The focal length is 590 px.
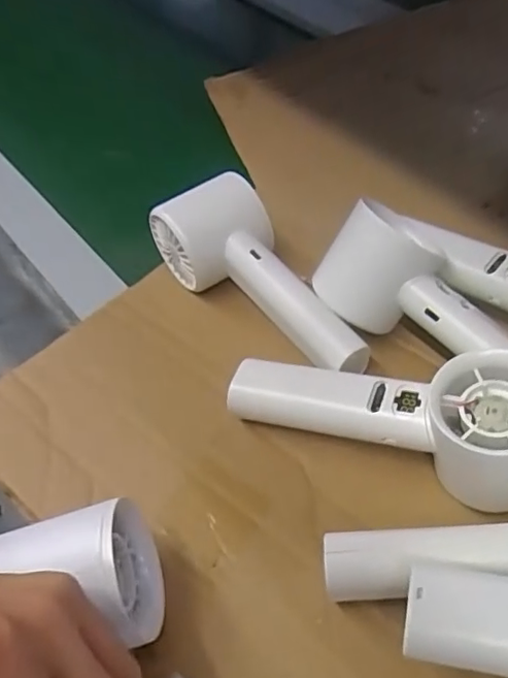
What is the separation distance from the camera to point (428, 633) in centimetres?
19.3

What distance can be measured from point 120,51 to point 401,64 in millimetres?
552

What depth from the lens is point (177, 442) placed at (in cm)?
31.4

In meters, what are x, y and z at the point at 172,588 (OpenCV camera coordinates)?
(-0.035, 0.112, 0.265)

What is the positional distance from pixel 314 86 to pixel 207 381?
302 mm

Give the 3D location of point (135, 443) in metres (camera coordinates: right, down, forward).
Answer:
(-0.061, 0.056, 0.318)

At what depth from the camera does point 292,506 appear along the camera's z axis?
28.2cm

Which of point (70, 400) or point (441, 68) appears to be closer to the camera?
point (70, 400)

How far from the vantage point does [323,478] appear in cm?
29.2

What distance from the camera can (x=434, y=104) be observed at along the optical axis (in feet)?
1.510

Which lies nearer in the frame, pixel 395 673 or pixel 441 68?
pixel 395 673

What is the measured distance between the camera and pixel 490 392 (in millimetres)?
256

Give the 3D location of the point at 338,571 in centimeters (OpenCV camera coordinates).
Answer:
(3.4, 9.4, 23.2)

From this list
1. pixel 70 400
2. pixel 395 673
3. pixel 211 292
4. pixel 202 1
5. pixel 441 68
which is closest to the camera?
pixel 395 673

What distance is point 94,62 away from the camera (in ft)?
2.966

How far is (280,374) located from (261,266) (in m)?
0.069

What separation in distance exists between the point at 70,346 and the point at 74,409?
0.149 feet

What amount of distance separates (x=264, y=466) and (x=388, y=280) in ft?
0.390

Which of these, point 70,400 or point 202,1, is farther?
point 202,1

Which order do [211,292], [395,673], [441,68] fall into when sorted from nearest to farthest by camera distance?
[395,673] < [211,292] < [441,68]

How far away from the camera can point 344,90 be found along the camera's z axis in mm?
502

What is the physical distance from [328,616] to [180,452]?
11.2cm

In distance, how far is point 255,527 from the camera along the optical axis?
0.277 metres
